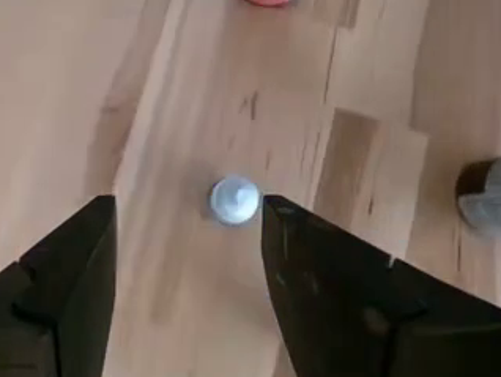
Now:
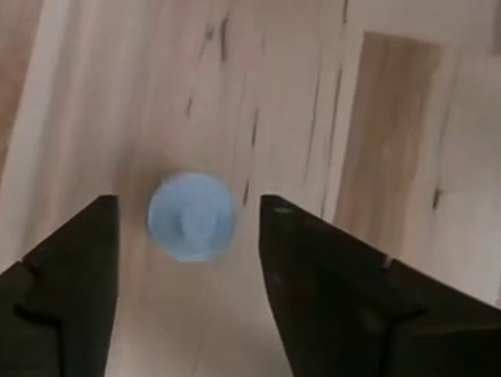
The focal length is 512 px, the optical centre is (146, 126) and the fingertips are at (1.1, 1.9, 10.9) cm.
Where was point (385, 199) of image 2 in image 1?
[341, 206]
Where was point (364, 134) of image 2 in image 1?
[332, 167]
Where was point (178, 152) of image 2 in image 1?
[224, 168]
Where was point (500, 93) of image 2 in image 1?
[411, 151]
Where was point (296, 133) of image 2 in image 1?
[293, 163]
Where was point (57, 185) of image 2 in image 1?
[151, 181]
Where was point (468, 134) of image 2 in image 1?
[391, 172]
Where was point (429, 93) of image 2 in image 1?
[370, 147]
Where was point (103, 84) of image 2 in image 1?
[181, 126]
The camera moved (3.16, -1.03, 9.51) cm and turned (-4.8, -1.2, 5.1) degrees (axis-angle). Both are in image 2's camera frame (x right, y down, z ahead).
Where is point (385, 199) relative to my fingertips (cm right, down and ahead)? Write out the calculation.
Match in image 1: (341, 206)
Lens distortion: small
With the camera's turn undone = (341, 206) rotated by (4.8, 1.2, -5.1) degrees = (356, 145)
Parallax in y = 145 − 199 = -54 px
Pixels from centre = 145 − 126 = 19 px
Depth = (focal length × move down − pixels from centre × move ahead) / parallax = (512 × (-1.03) − 19 × 9.51) / (-54) = (-527.36 − 180.69) / (-54) = -708.05 / (-54) = 13.1 cm
Right of the camera = (x − centre x) × depth / focal length = (385 − 146) × 13.1 / 512 = 6.1 cm
Down from the camera = (y − centre y) × depth / focal length = (199 − 126) × 13.1 / 512 = 1.9 cm
Offset = (right, down, depth) − fingertips = (6.1, 1.9, 13.1) − (1.1, 1.9, 10.9) = (5.0, 0.0, 2.2) cm
Between the fingers? no
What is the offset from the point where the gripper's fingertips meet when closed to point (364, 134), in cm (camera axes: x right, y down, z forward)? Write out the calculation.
Match in image 1: (332, 167)
Lens distortion: small
With the camera's turn undone = (332, 167) rotated by (4.8, 1.2, -5.1) degrees = (345, 107)
Parallax in y = 107 − 134 = -27 px
Pixels from centre = 107 − 126 = -19 px
Depth = (focal length × move down − pixels from centre × move ahead) / parallax = (512 × (-1.03) − (-19) × 9.51) / (-27) = (-527.36 − (-180.69)) / (-27) = -346.67 / (-27) = 12.8 cm
Right of the camera = (x − centre x) × depth / focal length = (364 − 146) × 12.8 / 512 = 5.5 cm
Down from the camera = (y − centre y) × depth / focal length = (134 − 126) × 12.8 / 512 = 0.2 cm
Offset = (right, down, depth) − fingertips = (5.5, 0.2, 12.8) − (1.1, 1.9, 10.9) = (4.4, -1.7, 1.9) cm
Between the fingers? no
